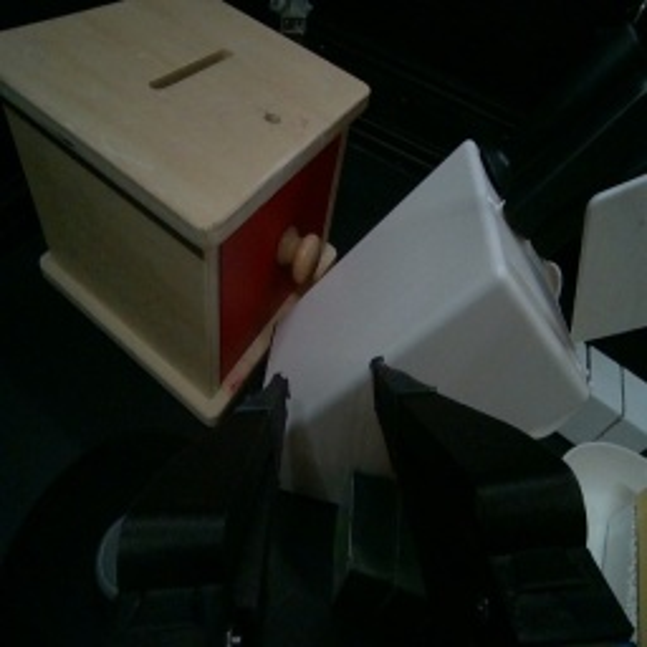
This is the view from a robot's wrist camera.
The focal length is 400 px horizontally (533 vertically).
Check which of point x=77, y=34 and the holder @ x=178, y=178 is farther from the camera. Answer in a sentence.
My answer is point x=77, y=34.
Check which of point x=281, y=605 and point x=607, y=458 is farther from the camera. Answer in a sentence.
My answer is point x=607, y=458.
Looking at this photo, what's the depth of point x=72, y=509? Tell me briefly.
Estimated at 193 mm.
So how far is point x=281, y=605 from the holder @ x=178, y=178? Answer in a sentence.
It comes to 160 mm.
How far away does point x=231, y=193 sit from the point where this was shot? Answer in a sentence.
I'd estimate 173 mm.
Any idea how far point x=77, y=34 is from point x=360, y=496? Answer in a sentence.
It comes to 239 mm.
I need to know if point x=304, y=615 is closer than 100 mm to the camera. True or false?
false
